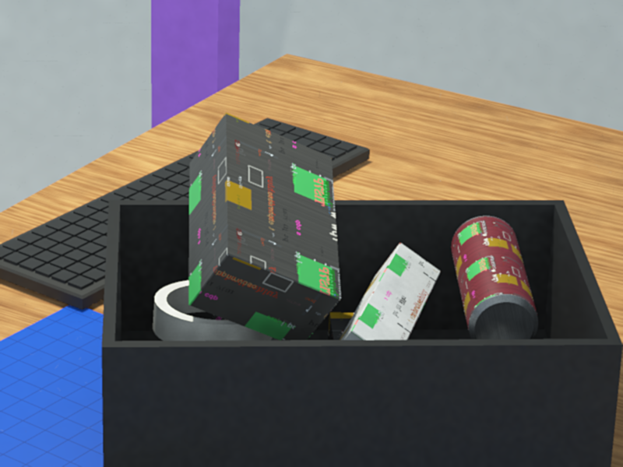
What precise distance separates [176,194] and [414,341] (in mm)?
534

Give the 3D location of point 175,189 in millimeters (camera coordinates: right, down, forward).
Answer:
(-130, -42, 2100)

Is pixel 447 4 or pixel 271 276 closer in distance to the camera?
pixel 271 276

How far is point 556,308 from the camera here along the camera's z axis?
1.83 meters

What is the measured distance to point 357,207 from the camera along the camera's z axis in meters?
1.83

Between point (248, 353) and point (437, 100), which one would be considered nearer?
point (248, 353)

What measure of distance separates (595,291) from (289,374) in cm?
25.6

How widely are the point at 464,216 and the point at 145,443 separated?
1.217 ft

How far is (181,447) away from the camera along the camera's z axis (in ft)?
5.33

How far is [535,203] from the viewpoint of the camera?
1.84m

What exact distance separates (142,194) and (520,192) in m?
0.37

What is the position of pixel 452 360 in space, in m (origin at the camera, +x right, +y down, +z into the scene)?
(0.103, 0.093, 1.609)

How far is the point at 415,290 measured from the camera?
5.755 feet

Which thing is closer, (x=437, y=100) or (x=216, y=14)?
(x=437, y=100)

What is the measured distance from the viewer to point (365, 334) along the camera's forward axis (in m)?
1.65

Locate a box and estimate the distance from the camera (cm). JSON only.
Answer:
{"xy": [393, 299], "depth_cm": 172.0}

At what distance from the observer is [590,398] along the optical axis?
5.346 ft

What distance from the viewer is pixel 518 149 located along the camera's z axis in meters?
2.27
